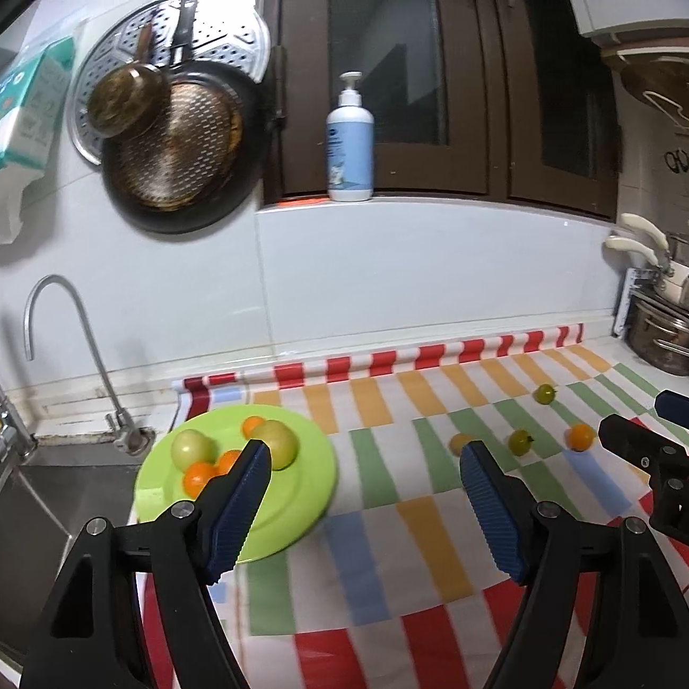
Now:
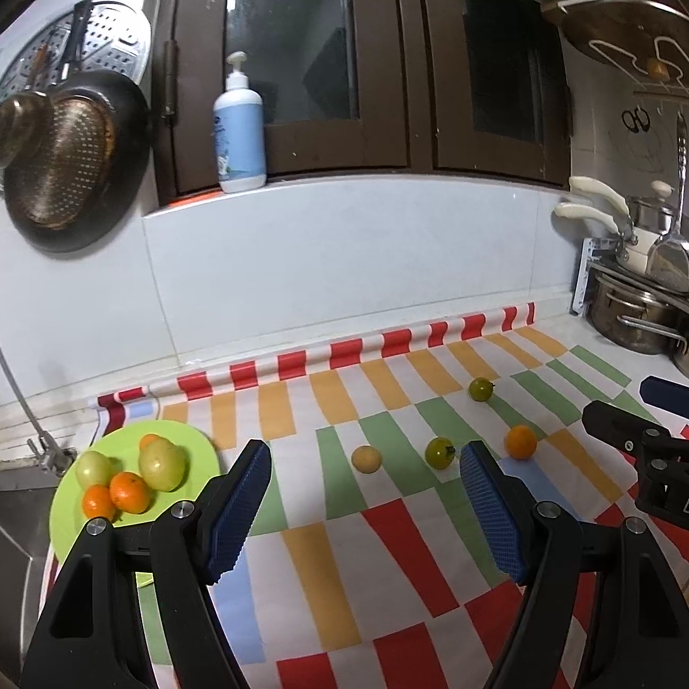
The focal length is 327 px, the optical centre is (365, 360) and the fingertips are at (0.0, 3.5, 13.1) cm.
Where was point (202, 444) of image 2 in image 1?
[308, 429]
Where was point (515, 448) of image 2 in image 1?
[575, 442]
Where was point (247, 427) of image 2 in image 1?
[346, 416]
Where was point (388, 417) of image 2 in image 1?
[471, 412]
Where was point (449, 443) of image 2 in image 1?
[529, 434]
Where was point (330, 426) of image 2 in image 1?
[423, 418]
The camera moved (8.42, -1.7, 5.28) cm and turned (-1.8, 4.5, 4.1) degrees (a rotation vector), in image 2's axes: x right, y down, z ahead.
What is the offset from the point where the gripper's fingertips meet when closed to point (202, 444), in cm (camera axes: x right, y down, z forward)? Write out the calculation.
In image 1: (308, 429)
Lens distortion: too large to triangulate
Depth by eye: about 30.2 cm
Right of the camera: about -17.0 cm
Down from the camera: about 8.8 cm
From the fingertips = (right, down, depth) - fingertips = (-17.0, 8.8, 30.2) - (0.0, 3.5, 13.1) = (-17.0, 5.3, 17.1) cm
Between the fingers? no
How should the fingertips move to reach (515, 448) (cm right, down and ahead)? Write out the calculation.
In image 1: (575, 442)
Lens distortion: too large to triangulate
Depth by eye: about 28.5 cm
Right of the camera: about 14.5 cm
Down from the camera: about 8.5 cm
From the fingertips = (right, down, depth) - fingertips = (14.5, 8.5, 28.5) - (0.0, 3.5, 13.1) = (14.5, 5.0, 15.4) cm
Between the fingers? no
